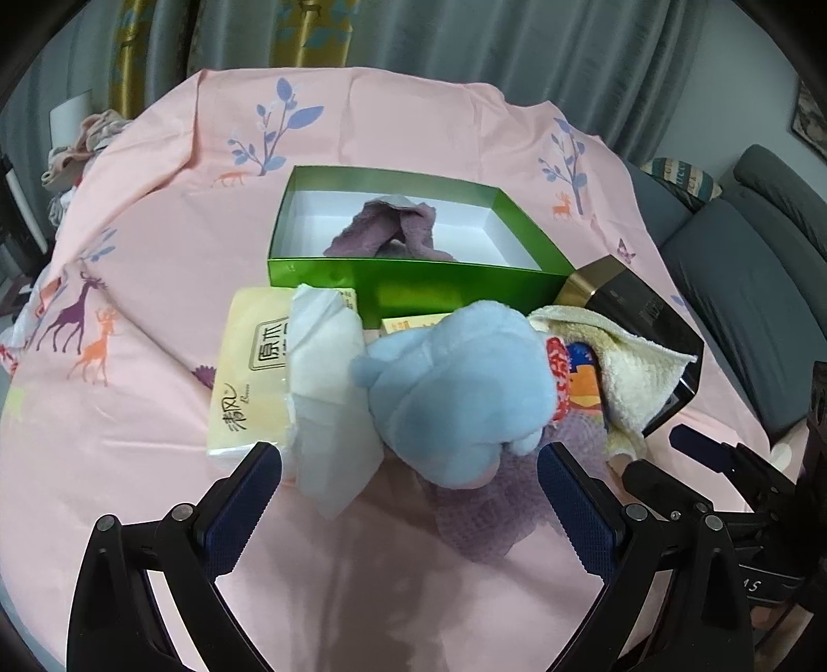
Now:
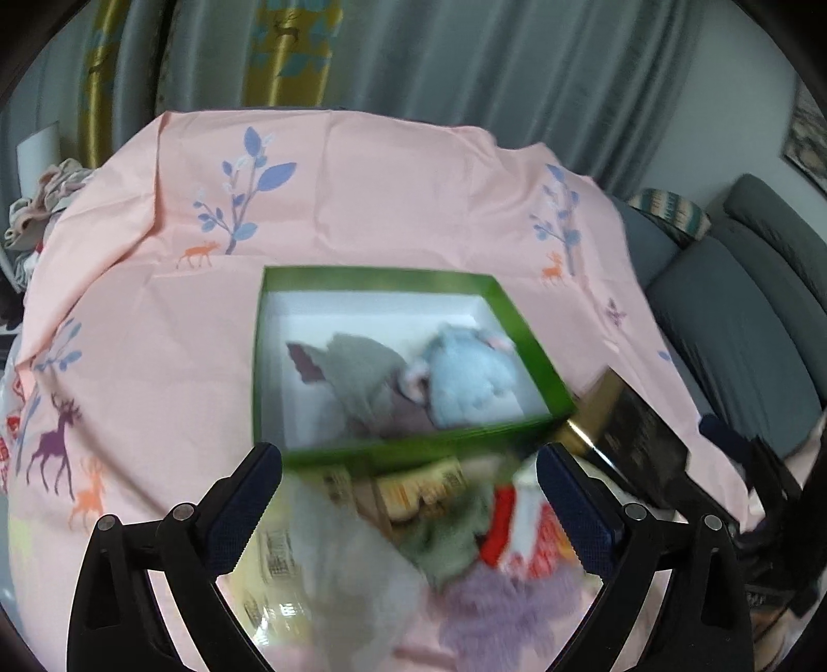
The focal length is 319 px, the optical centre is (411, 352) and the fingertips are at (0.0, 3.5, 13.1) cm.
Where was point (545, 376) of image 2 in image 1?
[550, 259]
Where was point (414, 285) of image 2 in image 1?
[428, 191]
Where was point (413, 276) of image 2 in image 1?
[426, 182]
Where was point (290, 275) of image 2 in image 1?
[316, 174]
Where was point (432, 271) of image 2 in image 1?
[444, 178]
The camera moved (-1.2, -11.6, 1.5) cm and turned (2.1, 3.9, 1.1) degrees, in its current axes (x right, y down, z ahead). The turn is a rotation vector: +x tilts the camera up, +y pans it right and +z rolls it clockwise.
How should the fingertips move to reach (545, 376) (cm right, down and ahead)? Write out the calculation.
Match in image 1: (550, 259)
Lens distortion: too large to triangulate
Estimated depth ≈ 30.5 cm
Right of the camera ≈ 13.7 cm
Down from the camera ≈ 2.4 cm
From the fingertips = (right, down, depth) - fingertips = (13.7, 2.4, 30.5) - (0.0, 3.5, 13.1) = (13.7, -1.1, 17.4) cm
Between the fingers? no
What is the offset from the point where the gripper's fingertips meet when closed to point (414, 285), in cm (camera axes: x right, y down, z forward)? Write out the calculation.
Match in image 1: (428, 191)
Lens distortion: too large to triangulate
Estimated depth ≈ 36.2 cm
Right of the camera ≈ 0.4 cm
Down from the camera ≈ -7.8 cm
From the fingertips = (right, down, depth) - fingertips = (0.4, -7.8, 36.2) - (0.0, 3.5, 13.1) = (0.4, -11.3, 23.1) cm
Between the fingers? no
